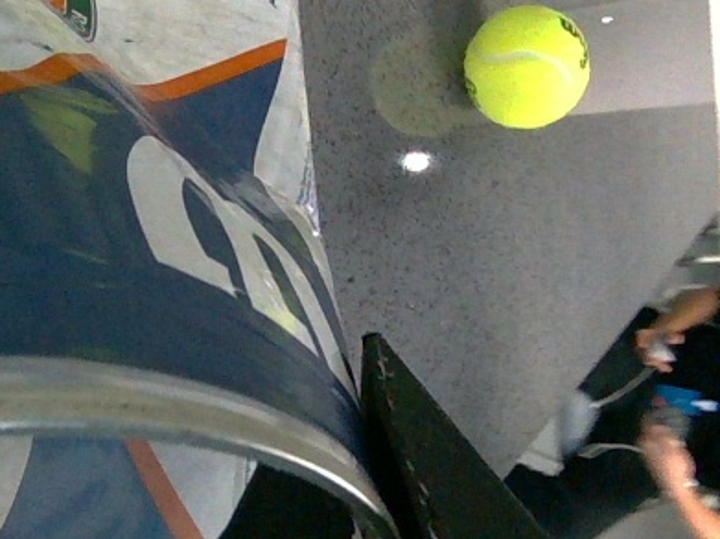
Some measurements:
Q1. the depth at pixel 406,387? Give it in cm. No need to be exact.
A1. Approximately 9 centimetres.

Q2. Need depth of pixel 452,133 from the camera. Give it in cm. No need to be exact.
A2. Approximately 43 centimetres.

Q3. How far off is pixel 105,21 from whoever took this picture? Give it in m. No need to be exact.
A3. The camera is 0.13 metres from pixel 105,21.

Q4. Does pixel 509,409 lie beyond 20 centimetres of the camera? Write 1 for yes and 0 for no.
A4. 1

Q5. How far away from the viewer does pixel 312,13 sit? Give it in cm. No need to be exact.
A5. About 33 centimetres.

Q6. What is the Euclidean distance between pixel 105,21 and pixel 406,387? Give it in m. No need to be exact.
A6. Estimated: 0.09 metres.

